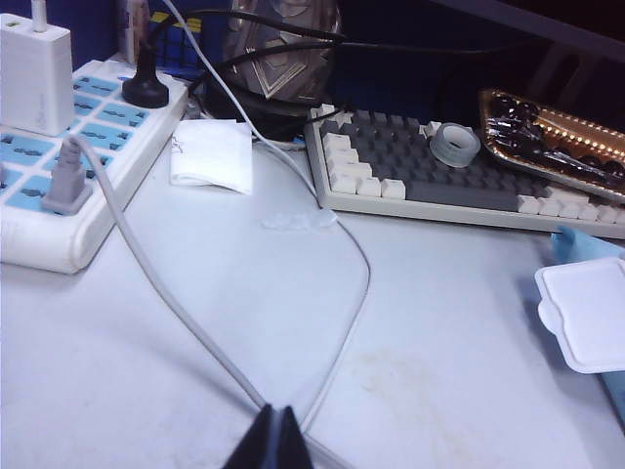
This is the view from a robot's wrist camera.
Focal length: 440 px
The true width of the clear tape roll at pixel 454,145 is 4.3cm.
